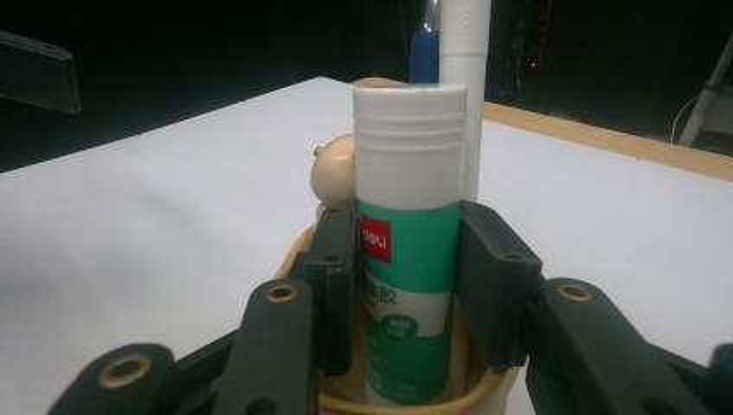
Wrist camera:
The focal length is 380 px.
[request] Distance from pixel [95, 255] to the glue stick seen at [407, 215]?
1. 0.506 m
2. 2.280 m
3. 1.074 m
4. 0.238 m
[reply] 4
[request] Is the blue pen seen at [427, 57] more distant from the camera than 0.2 m?
1. Yes
2. No
[reply] 2
[request] How far off is pixel [678, 305] from whoever took this picture?
1. 0.404 m
2. 0.180 m
3. 0.270 m
4. 0.120 m
[reply] 2
[request] Which is closer to where the photo was taken from, pixel [95, 255] or the white pen seen at [465, 38]?
1. pixel [95, 255]
2. the white pen seen at [465, 38]
[reply] 2
[request] how far away is the white pen seen at [465, 38] from the blue pen seen at [427, 57]
In metres, please.
[reply] 0.012 m.
[request] please estimate depth for the glue stick seen at [407, 215]
1. 0.139 m
2. 0.258 m
3. 0.075 m
4. 0.041 m
[reply] 3
